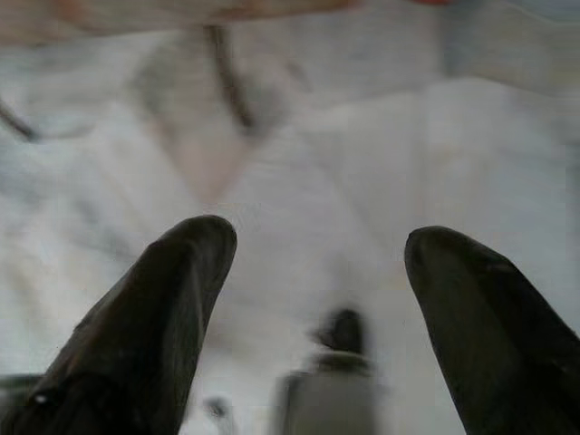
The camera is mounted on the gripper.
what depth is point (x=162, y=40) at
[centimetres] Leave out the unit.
74.3

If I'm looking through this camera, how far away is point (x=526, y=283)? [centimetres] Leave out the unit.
8.2

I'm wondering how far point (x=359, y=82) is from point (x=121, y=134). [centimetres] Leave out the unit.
49.1

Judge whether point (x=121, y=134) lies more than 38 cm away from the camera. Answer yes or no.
yes

